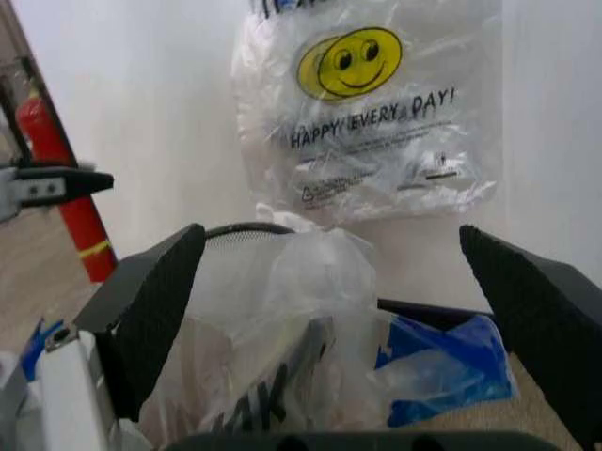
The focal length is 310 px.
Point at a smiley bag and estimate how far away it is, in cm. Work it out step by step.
Pixel: (369, 99)
Edges: (238, 112), (501, 112)
Span in pixels = 501 - 238 = 263 px
Actual span ~ 34.9 cm
Depth = focal length * actual span / span in pixels = 310 * 34.9 / 263 = 41.1 cm
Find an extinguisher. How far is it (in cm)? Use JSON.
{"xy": [39, 126], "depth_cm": 79.9}
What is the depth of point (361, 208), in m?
0.44
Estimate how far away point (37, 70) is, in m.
0.80
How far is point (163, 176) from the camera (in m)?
0.68
